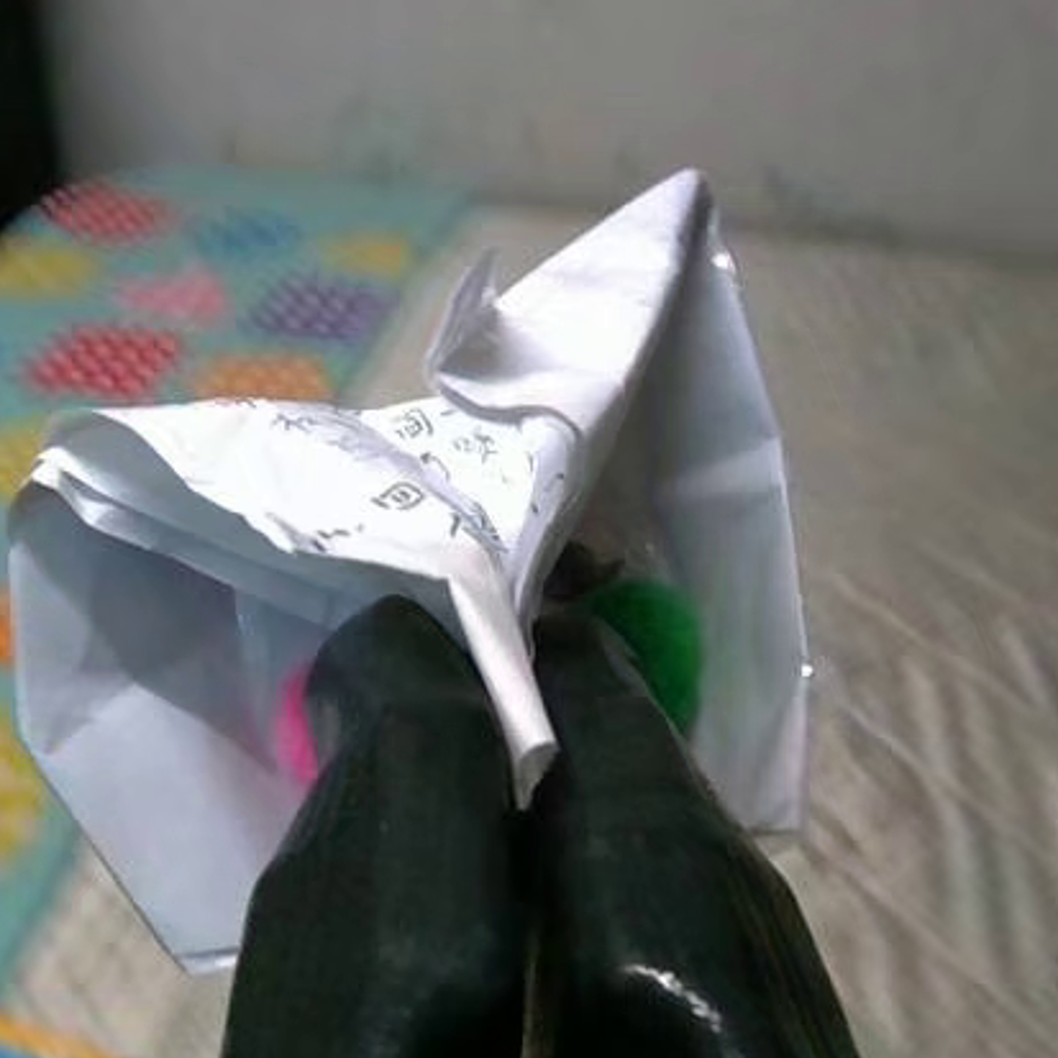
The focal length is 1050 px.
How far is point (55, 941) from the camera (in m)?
0.51
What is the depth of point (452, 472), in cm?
11.3
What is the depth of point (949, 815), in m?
0.57
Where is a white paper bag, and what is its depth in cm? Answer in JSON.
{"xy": [198, 539], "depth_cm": 10.9}
